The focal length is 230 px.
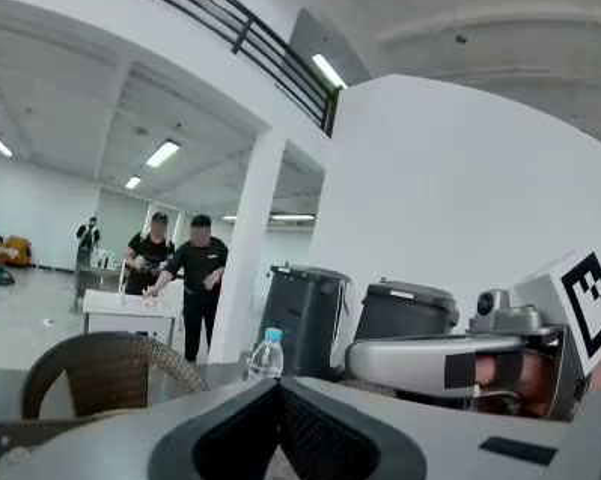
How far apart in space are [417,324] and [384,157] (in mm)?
1877

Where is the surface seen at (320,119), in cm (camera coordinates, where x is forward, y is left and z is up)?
(298.2, -28.6, 164.6)

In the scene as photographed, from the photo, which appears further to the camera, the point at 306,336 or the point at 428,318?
the point at 306,336

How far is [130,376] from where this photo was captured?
20.68 inches

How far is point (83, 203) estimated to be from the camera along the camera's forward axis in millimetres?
3879

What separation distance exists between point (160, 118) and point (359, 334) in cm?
311.8

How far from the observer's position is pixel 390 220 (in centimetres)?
219.7

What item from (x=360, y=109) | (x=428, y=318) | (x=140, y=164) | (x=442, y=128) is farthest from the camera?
(x=140, y=164)

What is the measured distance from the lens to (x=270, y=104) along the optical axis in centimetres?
204.2

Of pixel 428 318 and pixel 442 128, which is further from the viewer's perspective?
pixel 442 128

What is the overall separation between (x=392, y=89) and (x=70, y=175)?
6289mm

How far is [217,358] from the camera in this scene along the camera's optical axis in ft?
5.764

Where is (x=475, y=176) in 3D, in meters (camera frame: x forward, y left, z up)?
(1.823, -1.583, 0.602)

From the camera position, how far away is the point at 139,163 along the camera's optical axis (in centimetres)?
353.0

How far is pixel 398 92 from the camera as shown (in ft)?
8.094

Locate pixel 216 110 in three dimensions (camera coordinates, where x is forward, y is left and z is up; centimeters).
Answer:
(227.4, 89.2, 145.9)

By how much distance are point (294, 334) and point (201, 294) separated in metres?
1.013

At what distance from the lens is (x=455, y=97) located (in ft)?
6.746

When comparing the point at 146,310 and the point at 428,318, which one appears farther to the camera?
the point at 146,310

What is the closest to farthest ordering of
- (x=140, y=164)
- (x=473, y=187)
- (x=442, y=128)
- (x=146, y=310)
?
(x=146, y=310), (x=473, y=187), (x=442, y=128), (x=140, y=164)

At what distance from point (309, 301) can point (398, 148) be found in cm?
189.2

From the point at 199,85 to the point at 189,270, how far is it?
159.7cm

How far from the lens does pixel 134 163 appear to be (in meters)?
3.523
